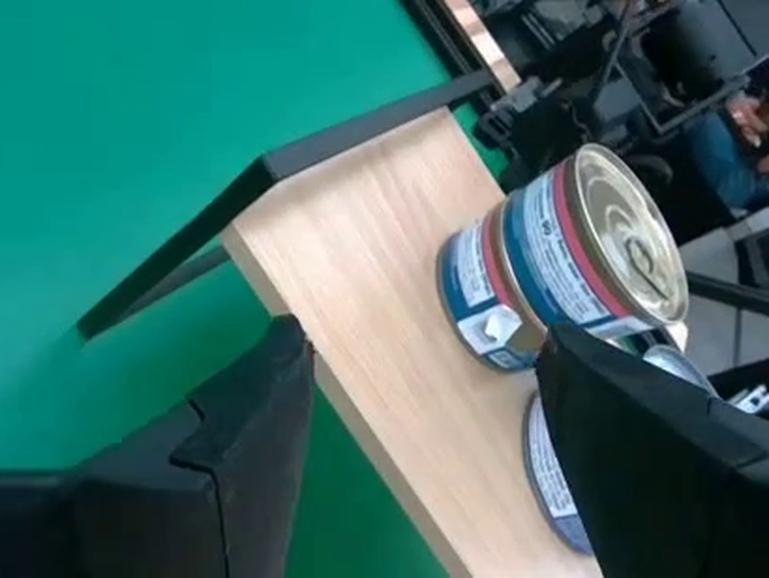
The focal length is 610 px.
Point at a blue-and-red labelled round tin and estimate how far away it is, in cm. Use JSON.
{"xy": [501, 333], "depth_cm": 27.5}
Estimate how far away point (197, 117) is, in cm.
45.6
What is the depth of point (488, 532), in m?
0.254
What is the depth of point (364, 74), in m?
0.635
